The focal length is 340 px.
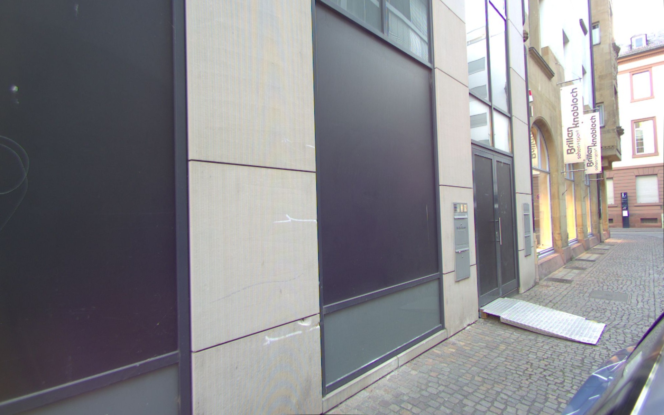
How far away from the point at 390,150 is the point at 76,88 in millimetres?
2483

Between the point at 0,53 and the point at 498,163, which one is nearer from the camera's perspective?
the point at 0,53

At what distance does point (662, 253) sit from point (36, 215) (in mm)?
15348

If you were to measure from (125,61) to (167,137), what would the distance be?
1.29 feet

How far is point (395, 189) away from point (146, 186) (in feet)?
7.31

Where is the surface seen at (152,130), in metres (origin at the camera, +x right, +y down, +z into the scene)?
(-0.90, -0.37, 1.77)

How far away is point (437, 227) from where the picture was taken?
13.3 feet

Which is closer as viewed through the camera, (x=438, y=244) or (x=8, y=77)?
(x=8, y=77)

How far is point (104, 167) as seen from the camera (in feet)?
5.29

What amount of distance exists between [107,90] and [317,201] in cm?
144

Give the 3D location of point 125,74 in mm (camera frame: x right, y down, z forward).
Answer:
(-1002, -613, 1699)

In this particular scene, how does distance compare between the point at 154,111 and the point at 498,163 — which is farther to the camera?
the point at 498,163

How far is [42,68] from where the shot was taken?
4.81ft

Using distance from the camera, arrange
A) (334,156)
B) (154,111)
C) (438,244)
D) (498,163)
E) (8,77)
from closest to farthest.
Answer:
(8,77) → (154,111) → (334,156) → (438,244) → (498,163)

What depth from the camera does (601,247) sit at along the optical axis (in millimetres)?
12848

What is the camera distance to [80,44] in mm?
1576

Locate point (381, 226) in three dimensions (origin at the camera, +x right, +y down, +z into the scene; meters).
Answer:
(0.50, 0.21, 3.20)

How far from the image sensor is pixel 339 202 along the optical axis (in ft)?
9.08

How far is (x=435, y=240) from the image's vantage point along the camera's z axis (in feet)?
13.0

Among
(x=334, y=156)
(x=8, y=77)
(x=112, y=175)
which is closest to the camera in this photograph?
(x=8, y=77)

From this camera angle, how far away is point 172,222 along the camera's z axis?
1.82 m

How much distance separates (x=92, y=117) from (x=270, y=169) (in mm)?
1003

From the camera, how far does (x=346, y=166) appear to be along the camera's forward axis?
9.51ft
